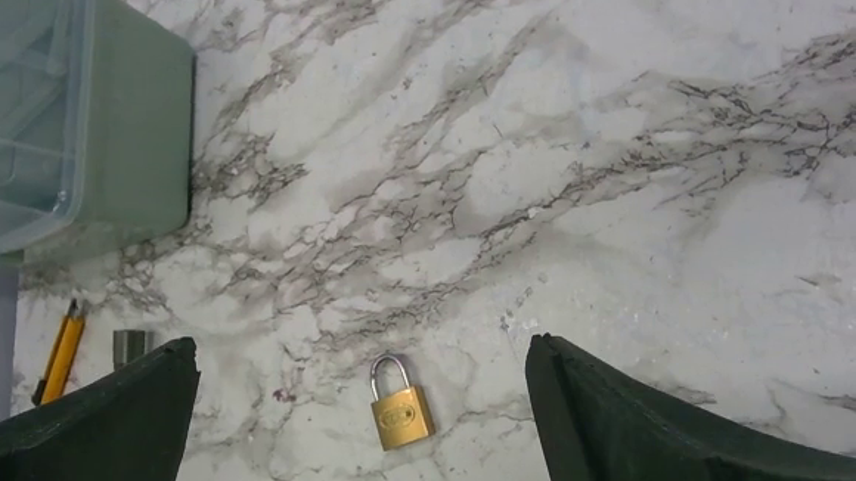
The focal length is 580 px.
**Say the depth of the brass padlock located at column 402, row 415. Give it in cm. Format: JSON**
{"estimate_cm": 35.3}

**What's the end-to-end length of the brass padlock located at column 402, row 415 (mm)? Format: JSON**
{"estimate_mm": 58}

